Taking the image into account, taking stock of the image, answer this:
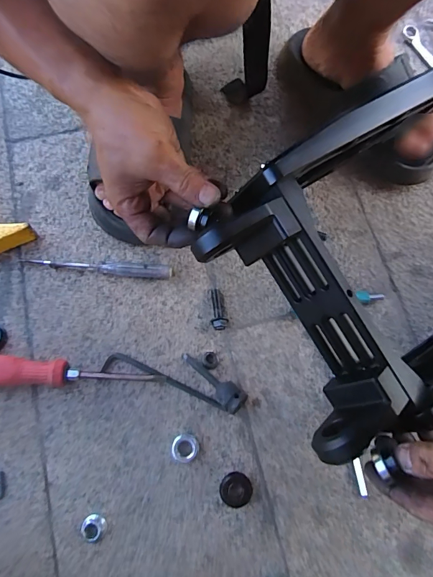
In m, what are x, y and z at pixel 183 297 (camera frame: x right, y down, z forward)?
(-0.036, 0.010, 0.442)

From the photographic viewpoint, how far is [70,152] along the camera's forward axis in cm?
49.4

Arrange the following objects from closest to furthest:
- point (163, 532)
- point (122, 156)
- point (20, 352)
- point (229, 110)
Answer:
point (122, 156) < point (163, 532) < point (20, 352) < point (229, 110)

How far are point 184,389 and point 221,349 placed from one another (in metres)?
0.056

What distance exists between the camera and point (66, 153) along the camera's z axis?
0.494m

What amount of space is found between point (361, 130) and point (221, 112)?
235 mm

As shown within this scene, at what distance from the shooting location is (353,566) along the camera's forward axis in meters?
0.365

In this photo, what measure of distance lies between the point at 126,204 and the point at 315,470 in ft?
1.005

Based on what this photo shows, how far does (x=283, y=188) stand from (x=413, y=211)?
9.79 inches

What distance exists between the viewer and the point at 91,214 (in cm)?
46.8

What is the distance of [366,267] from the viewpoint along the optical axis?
1.531 ft

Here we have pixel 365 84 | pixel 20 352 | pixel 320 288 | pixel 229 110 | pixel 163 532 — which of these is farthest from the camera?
pixel 229 110

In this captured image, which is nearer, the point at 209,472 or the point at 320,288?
the point at 320,288

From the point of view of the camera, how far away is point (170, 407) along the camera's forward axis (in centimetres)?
40.4

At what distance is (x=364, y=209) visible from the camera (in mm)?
481

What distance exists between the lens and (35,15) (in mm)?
284

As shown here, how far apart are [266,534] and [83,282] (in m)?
0.315

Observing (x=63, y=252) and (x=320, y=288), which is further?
(x=63, y=252)

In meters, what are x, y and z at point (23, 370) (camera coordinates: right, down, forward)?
(-0.187, 0.080, 0.387)

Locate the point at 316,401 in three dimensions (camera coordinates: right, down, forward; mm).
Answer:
(103, 117, 411)

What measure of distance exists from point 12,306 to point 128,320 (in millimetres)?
128

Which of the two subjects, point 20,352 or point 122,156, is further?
point 20,352

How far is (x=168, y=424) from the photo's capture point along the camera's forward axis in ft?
1.312
